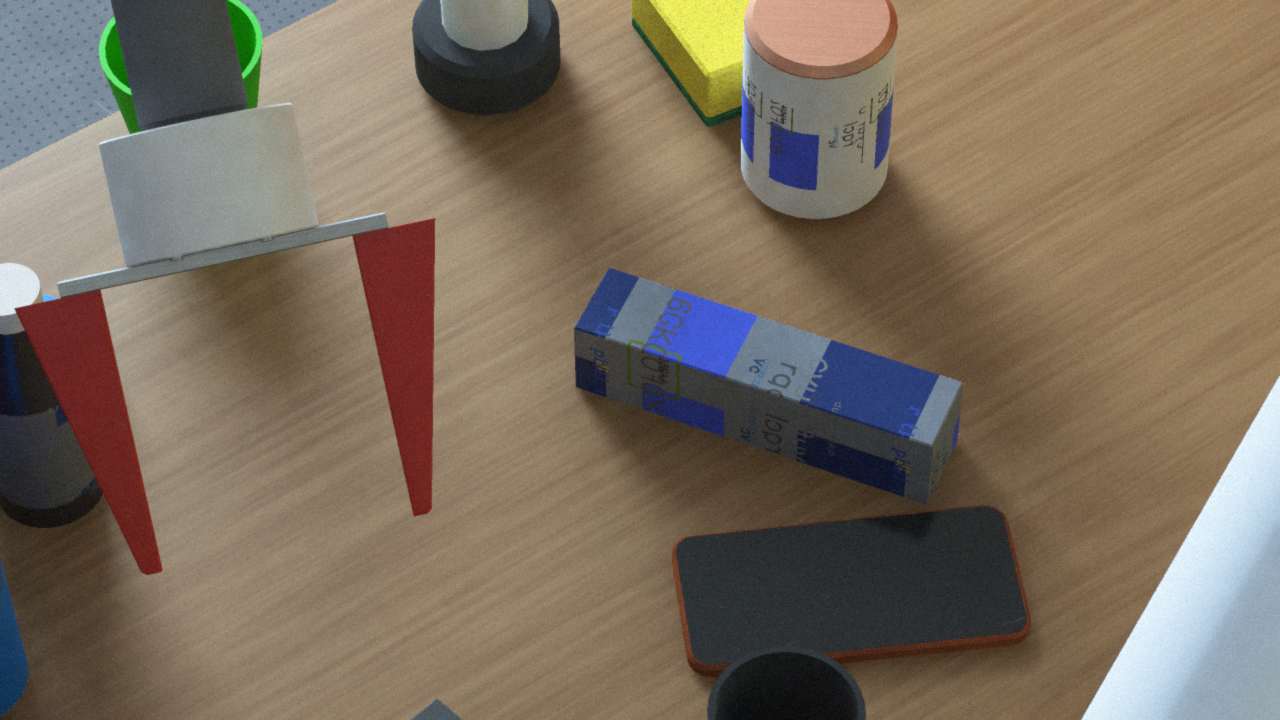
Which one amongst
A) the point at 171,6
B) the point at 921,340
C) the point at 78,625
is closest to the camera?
the point at 171,6

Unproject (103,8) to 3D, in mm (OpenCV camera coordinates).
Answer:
(-467, -306, 2999)

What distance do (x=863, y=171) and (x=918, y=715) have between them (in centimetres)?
30.0

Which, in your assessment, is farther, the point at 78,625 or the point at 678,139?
the point at 678,139

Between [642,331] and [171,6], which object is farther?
[642,331]

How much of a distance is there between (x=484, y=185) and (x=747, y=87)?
5.92 inches

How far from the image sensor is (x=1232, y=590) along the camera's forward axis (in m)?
0.723

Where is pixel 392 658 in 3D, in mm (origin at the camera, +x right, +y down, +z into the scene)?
(-112, 135, 1558)

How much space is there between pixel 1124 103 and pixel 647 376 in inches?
12.51

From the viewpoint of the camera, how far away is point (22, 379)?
152.5 centimetres

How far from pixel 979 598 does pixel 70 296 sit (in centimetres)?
48.6

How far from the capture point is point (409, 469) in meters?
1.286

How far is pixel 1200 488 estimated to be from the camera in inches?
63.57

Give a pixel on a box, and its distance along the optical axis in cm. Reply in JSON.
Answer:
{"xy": [768, 385], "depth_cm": 159.7}

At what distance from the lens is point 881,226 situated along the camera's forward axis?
171.9 centimetres

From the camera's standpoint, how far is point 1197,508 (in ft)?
5.274

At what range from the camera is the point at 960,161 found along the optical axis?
5.729 ft

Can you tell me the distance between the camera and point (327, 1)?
3.002 metres
